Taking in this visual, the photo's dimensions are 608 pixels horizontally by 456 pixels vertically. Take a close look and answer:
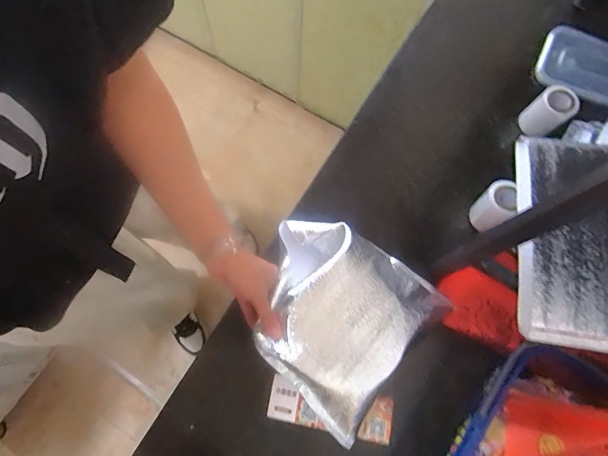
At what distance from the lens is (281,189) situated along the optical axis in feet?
4.570

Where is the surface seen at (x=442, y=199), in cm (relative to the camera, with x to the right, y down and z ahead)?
(20.4, -4.3, 58.8)

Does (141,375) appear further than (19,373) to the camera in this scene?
Yes

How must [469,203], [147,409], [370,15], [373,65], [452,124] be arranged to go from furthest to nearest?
[147,409], [373,65], [370,15], [452,124], [469,203]

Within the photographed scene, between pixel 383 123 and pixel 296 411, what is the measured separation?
1.467 ft

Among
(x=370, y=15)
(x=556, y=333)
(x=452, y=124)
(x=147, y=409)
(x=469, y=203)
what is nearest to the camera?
(x=556, y=333)

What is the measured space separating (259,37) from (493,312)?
1.085m

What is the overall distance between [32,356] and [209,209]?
0.920 m

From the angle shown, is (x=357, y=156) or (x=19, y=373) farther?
(x=19, y=373)

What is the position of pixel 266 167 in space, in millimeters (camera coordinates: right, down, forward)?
(-142, -224, 1426)

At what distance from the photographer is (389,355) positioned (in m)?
0.459

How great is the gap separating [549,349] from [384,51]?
0.804 metres

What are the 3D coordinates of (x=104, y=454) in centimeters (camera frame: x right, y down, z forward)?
(-62.4, 71.0, 117.0)

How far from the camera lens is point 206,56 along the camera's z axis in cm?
146.9

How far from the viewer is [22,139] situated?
0.247m

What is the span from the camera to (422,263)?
0.554 metres

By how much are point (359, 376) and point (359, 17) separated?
2.805 ft

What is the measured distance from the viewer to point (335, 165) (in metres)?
0.604

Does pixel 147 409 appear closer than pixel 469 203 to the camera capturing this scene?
No

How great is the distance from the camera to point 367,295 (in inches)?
18.82

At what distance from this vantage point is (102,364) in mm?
1223

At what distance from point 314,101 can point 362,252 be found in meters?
0.968

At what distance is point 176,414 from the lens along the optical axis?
0.489m
